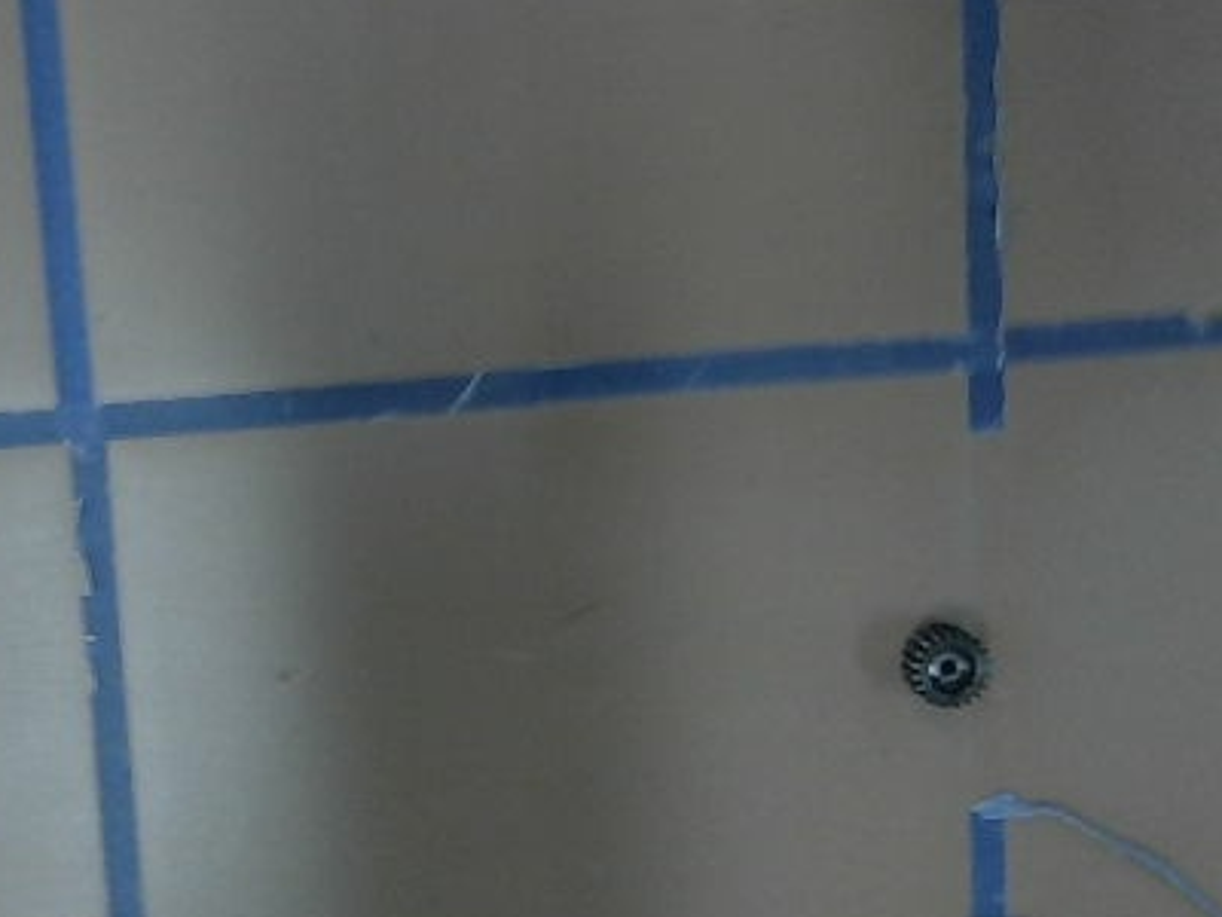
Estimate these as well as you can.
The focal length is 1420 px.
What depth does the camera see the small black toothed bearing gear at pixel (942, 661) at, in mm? 386
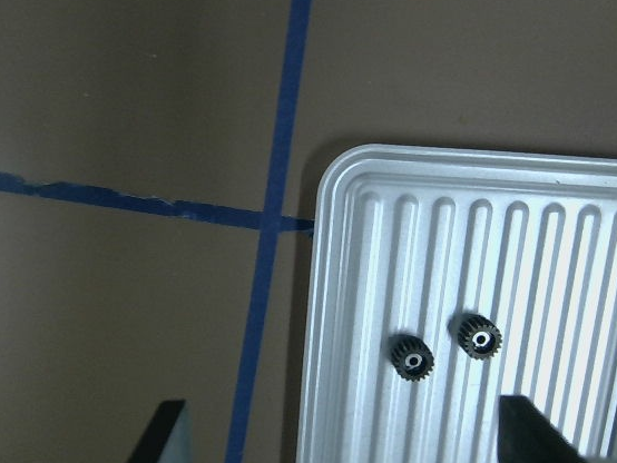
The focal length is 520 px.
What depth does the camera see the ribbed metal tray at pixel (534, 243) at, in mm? 283
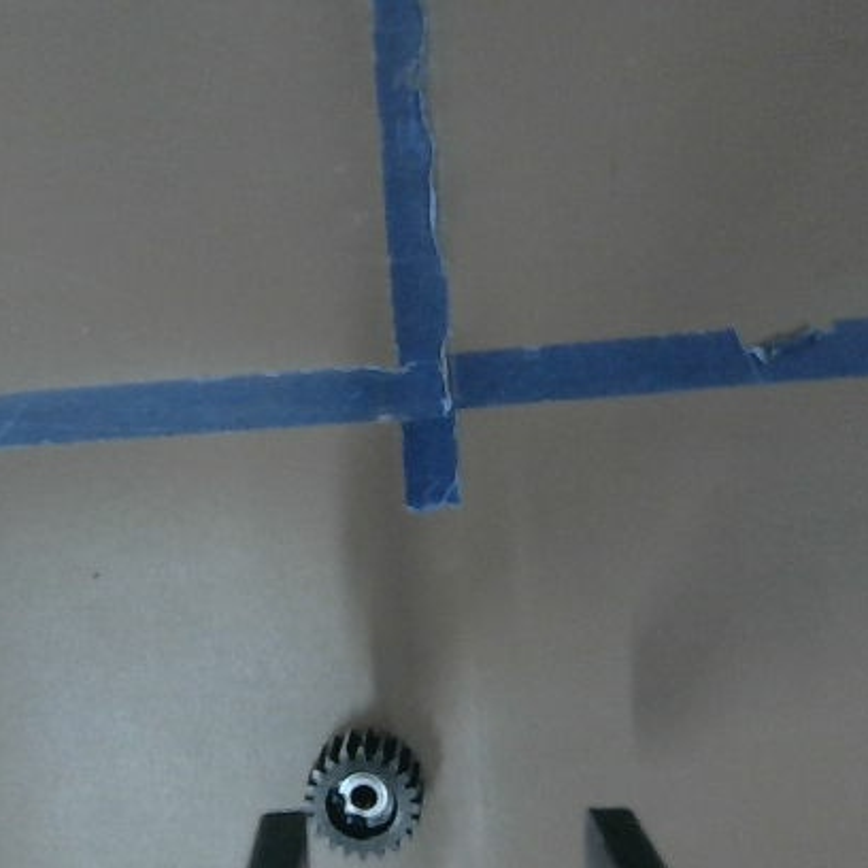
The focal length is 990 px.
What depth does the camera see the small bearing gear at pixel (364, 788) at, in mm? 183
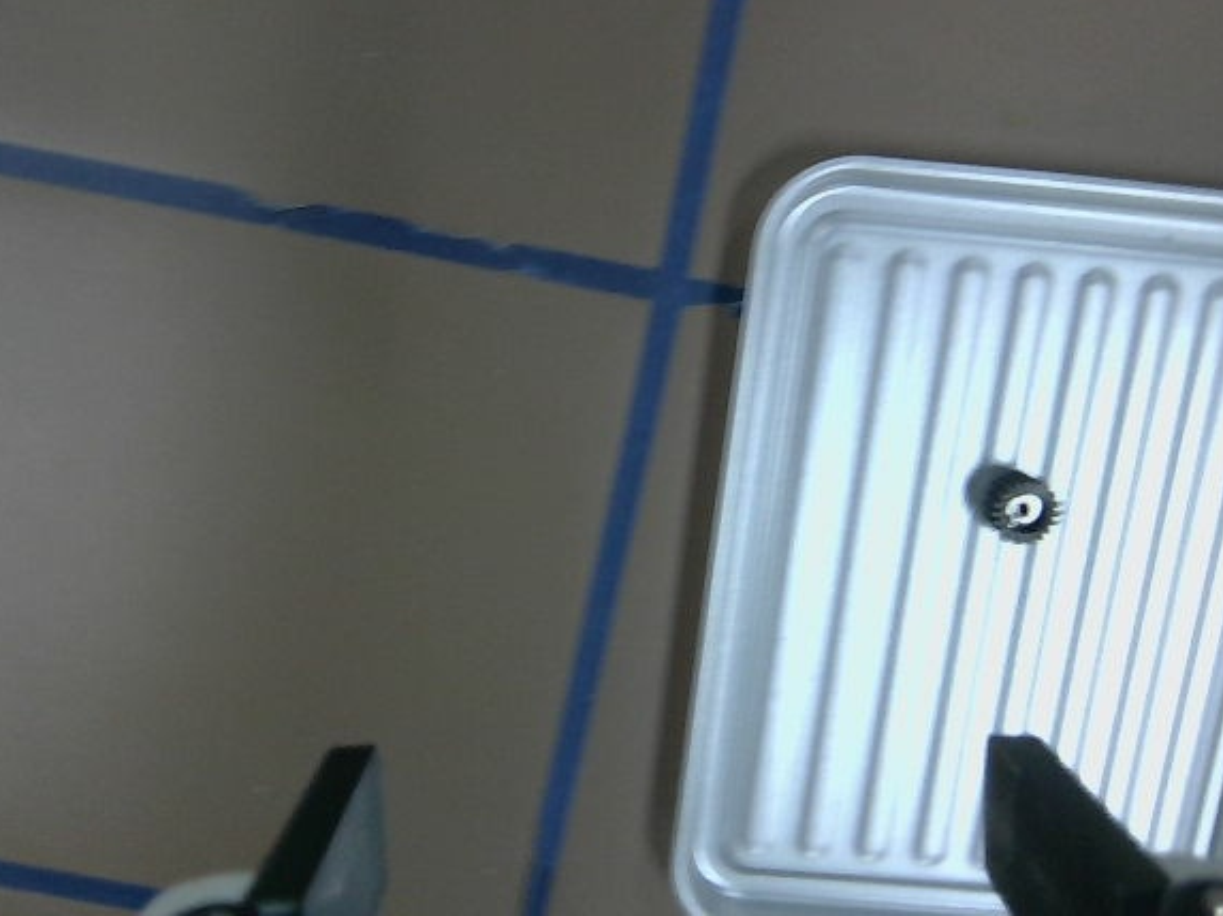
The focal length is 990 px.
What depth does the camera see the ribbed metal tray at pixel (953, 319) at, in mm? 310
